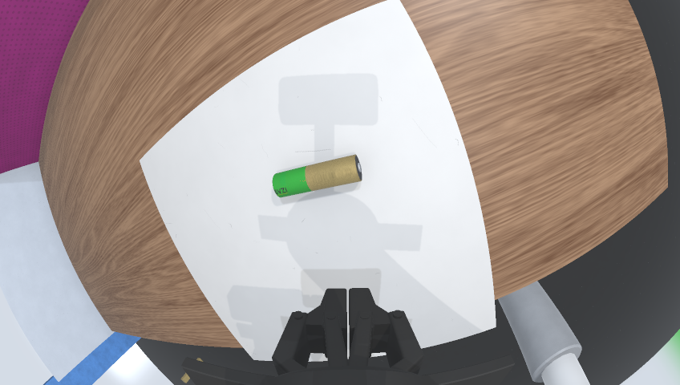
Relative to where the gripper currently aims, the battery @ (317, 176) lies one inch left and two inches up.
Measured left/right from the fingertips, point (236, 245) sits five inches left.
Taken left-right from the claw, point (506, 281) is located six inches right.
Along where the gripper points, the separation between its tips and the battery @ (317, 176) is three inches.
The lateral correction needed for point (297, 115) is to the left.
The along-axis distance from the fingertips to point (236, 245) works out to four inches.
